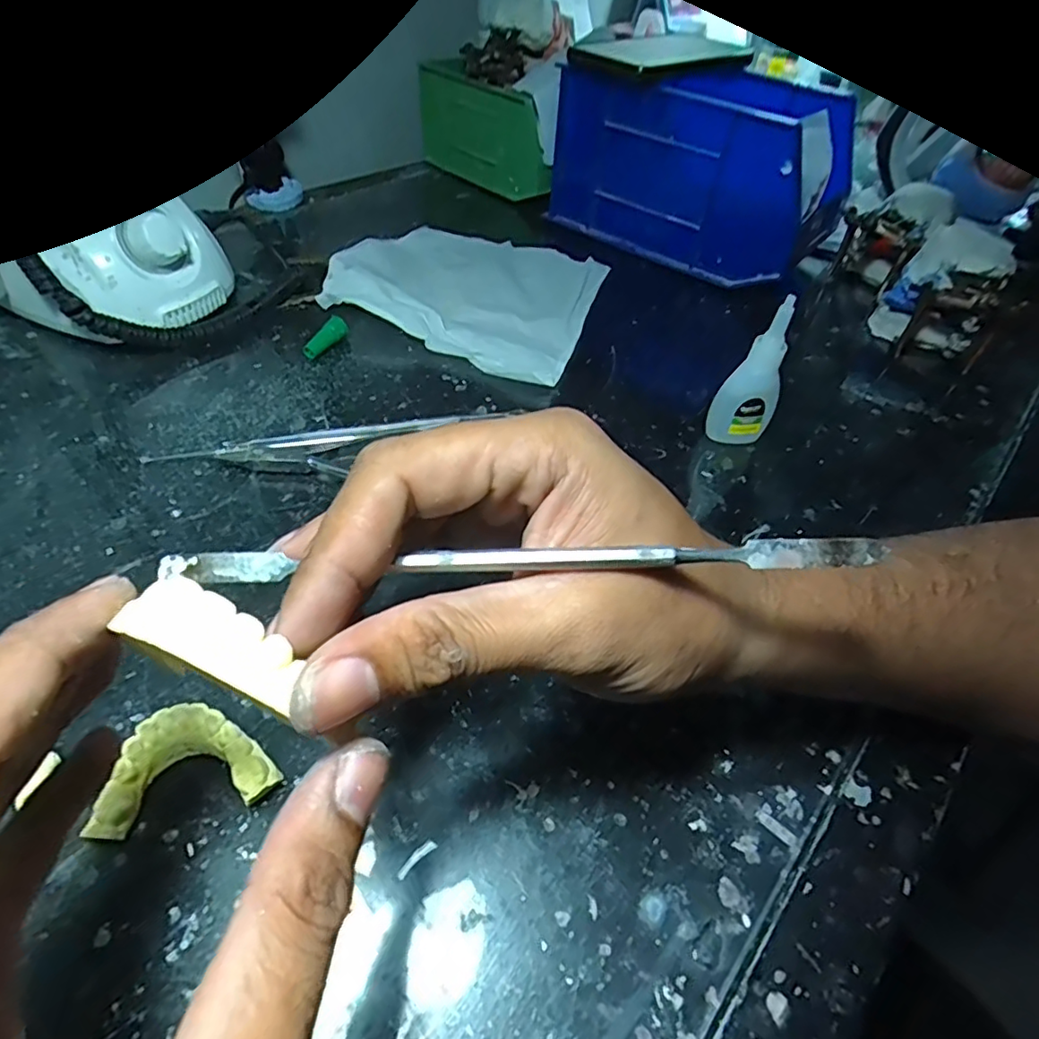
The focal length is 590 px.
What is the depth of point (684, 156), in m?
0.433
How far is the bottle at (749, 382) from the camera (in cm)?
32.0
